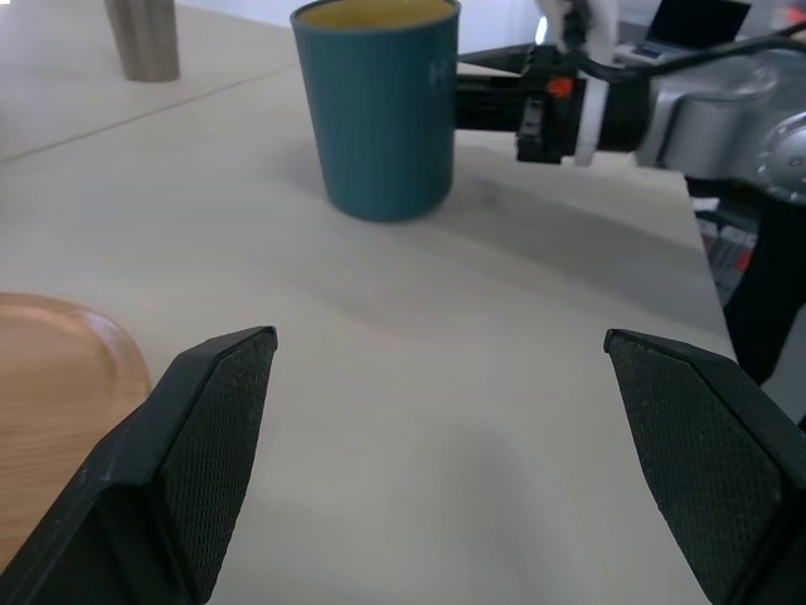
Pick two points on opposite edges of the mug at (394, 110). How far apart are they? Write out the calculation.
Actual size ≈ 7.5 cm
Opposite edges: (310, 110), (454, 110)
Size in pixels = 454 - 310 = 144 px
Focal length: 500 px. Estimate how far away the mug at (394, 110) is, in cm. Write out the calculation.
Depth = focal length × actual size / size in pixels = 500 × 7.5 / 144 = 26.0 cm
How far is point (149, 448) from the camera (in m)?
0.060
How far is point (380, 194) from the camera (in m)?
0.270
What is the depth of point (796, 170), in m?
0.226
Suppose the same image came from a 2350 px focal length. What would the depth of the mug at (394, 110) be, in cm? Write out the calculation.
Depth = focal length × actual size / size in pixels = 2350 × 7.5 / 144 = 122.4 cm
